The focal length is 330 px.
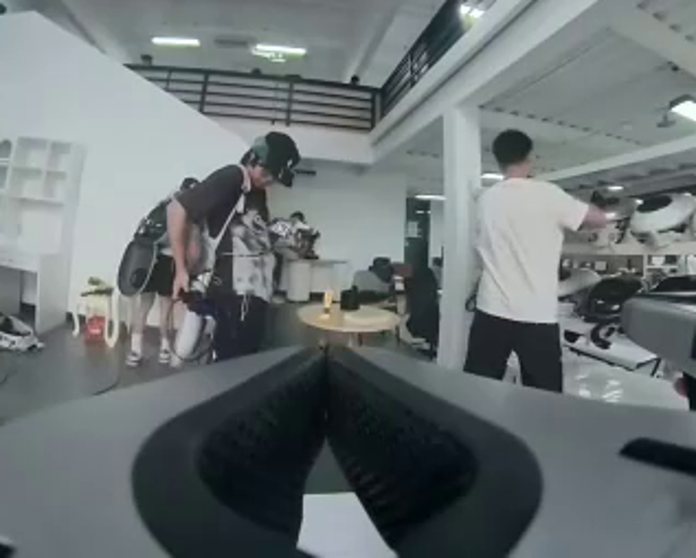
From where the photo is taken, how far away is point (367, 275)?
4.605m

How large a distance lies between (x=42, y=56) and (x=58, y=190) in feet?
6.188

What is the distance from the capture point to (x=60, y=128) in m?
2.892

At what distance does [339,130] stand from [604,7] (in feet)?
16.114

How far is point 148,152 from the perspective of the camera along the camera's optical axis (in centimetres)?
333.8

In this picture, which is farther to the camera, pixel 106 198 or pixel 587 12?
pixel 106 198

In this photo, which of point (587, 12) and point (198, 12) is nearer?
point (587, 12)

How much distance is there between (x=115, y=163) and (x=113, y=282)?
1407mm

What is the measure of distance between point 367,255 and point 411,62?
4.038 metres

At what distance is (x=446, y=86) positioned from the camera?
9.814 ft

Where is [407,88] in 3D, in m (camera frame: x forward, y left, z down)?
(4.574, -0.981, -2.901)

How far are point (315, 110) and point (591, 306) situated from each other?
5.345m

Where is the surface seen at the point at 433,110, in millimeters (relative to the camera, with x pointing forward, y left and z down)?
(3354, -1000, -1834)

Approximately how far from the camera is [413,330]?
4421 millimetres

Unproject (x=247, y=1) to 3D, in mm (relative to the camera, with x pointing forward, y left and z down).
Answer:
(5793, 2376, -6412)

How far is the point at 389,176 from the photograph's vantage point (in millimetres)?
7139

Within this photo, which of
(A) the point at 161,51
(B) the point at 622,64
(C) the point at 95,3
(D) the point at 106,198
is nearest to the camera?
(B) the point at 622,64

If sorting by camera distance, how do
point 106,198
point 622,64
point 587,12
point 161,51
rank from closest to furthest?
point 587,12
point 622,64
point 106,198
point 161,51

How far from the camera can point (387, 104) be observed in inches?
214.62

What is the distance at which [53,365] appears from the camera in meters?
2.274

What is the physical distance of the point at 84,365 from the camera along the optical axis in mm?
2458

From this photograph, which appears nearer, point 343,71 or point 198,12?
point 198,12

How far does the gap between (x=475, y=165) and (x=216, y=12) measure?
25.159 ft
